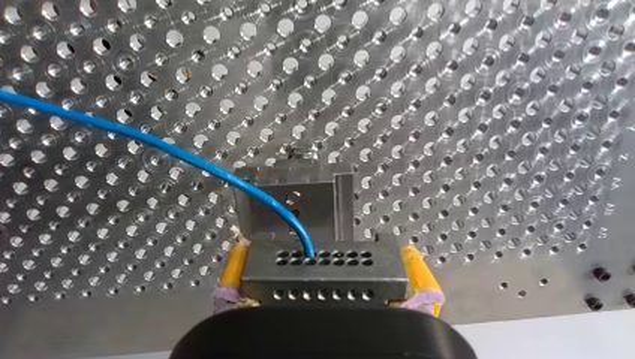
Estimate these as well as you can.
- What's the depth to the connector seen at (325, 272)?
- I'd say 114 mm.
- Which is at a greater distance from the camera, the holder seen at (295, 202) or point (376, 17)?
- Point (376, 17), by depth.
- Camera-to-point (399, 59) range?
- It's 252 mm away.
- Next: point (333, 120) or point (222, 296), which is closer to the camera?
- Point (222, 296) is nearer.
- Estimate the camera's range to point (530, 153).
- The camera is 283 mm from point (530, 153).
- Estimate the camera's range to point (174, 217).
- Roughly 300 mm from the viewpoint.
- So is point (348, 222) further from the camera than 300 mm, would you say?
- nope
